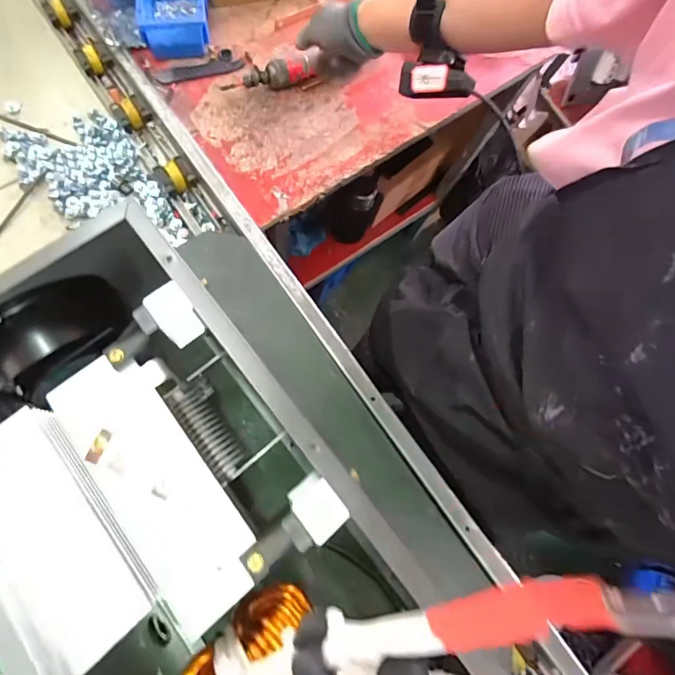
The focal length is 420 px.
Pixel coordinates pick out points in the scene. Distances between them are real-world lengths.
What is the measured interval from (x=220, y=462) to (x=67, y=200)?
50.9cm

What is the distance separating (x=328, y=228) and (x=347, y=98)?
435 millimetres

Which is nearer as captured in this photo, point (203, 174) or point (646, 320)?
point (646, 320)

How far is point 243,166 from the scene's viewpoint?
0.586 metres

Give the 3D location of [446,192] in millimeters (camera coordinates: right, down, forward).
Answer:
(316, -452, 1273)

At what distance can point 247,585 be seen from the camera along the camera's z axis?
291mm

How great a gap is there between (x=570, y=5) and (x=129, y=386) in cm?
37.7

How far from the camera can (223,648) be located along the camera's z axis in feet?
0.994

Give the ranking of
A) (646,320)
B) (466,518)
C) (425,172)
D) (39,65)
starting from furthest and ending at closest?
(425,172) > (39,65) > (466,518) > (646,320)

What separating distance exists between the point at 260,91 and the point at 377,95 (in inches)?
7.78

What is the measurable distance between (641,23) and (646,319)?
174mm

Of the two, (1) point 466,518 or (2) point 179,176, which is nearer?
(1) point 466,518

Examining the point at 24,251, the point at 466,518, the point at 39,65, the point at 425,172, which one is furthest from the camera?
the point at 425,172

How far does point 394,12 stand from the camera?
15.92 inches

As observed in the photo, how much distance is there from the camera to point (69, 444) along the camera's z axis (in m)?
0.291

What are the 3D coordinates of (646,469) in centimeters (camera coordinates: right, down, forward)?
(14.0, 5.8, 22.8)

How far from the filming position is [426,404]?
46.5cm

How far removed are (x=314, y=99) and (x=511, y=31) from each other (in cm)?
37.4

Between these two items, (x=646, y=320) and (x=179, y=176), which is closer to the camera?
(x=646, y=320)

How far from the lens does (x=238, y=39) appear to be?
0.653m

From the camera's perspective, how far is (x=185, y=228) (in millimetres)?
607

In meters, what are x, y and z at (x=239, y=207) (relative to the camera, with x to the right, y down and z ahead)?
(-0.145, -0.190, 0.562)

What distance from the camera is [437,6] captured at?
357 mm
